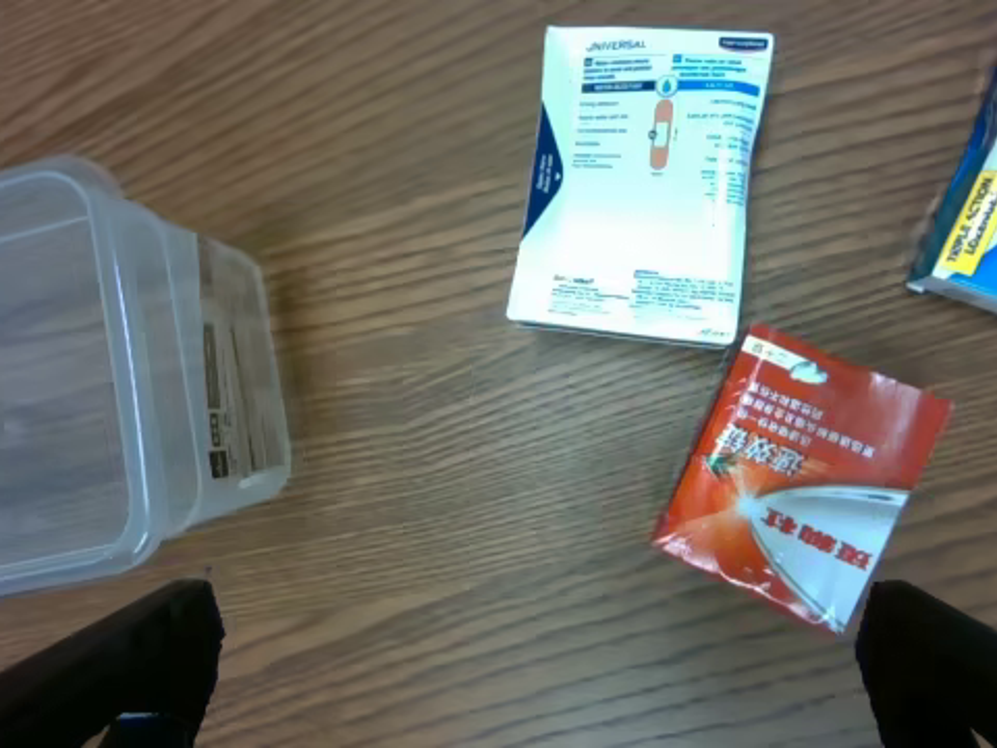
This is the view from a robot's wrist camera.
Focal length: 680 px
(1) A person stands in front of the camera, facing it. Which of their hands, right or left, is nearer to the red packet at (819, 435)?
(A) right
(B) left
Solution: (B) left
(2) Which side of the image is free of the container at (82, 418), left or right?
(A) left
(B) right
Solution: (B) right
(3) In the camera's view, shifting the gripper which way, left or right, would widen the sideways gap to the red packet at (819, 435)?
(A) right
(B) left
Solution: (B) left
